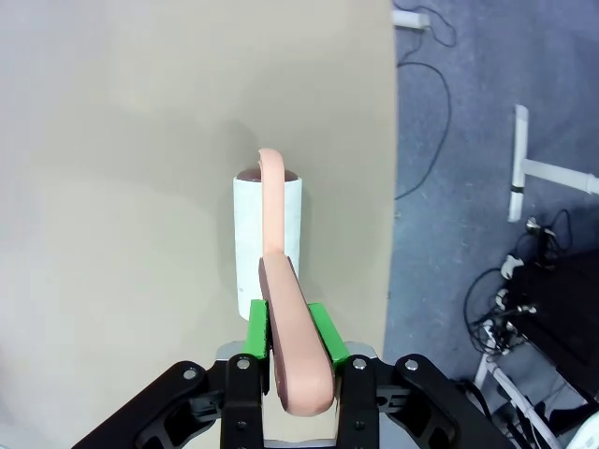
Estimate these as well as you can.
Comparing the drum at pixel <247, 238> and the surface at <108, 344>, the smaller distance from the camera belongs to the drum at pixel <247, 238>.
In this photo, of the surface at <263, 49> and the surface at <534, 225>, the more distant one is the surface at <534, 225>.
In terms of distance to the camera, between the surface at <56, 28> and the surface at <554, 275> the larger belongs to the surface at <554, 275>.
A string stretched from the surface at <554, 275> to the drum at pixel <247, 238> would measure 1.473 metres.
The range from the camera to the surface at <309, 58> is 0.226 metres.
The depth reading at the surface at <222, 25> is 0.212 metres.
